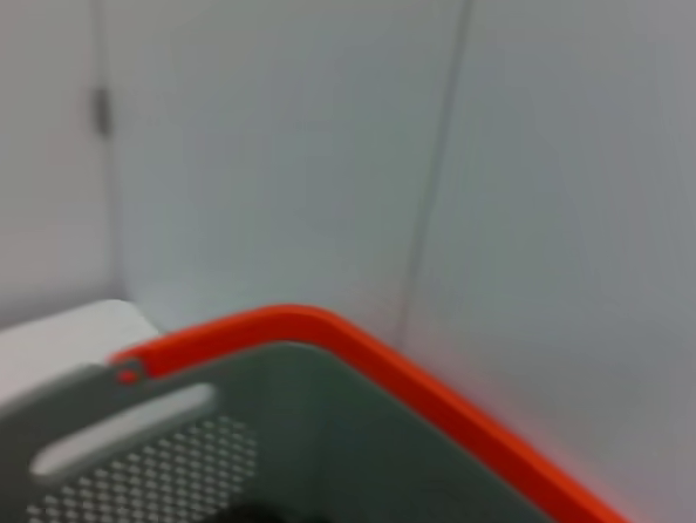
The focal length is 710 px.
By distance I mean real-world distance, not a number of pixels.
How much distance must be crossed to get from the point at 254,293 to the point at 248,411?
12.3 centimetres

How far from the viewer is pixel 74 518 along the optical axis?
1.376ft

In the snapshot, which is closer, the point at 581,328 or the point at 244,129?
the point at 581,328

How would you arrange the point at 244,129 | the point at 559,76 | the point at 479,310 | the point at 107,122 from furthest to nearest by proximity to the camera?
the point at 107,122, the point at 244,129, the point at 479,310, the point at 559,76

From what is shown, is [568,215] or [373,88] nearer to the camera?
[568,215]

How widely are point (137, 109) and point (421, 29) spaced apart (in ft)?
1.18

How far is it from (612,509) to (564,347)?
8.1cm

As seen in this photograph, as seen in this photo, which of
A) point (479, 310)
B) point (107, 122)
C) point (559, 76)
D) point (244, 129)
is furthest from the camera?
point (107, 122)

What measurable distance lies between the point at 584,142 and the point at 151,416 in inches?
11.64

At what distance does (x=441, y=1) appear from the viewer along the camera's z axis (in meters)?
0.35

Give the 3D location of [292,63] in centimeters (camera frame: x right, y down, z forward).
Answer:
(-3.5, -12.5, 45.2)

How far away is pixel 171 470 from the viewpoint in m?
0.46

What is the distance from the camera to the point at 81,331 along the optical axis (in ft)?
2.30

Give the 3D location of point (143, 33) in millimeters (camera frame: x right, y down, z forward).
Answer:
(-170, -190, 599)

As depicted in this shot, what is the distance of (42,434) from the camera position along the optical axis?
1.230 feet

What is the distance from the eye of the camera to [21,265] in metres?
0.70

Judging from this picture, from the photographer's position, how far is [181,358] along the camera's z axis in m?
0.42

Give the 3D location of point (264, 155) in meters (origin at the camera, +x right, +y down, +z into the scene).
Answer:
(-0.060, -0.075, 0.506)

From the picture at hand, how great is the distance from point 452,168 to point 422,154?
0.02m

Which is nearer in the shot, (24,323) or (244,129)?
(244,129)

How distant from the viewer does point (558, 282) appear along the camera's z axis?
339 mm

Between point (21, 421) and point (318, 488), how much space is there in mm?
220

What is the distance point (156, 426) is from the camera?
1.424 ft
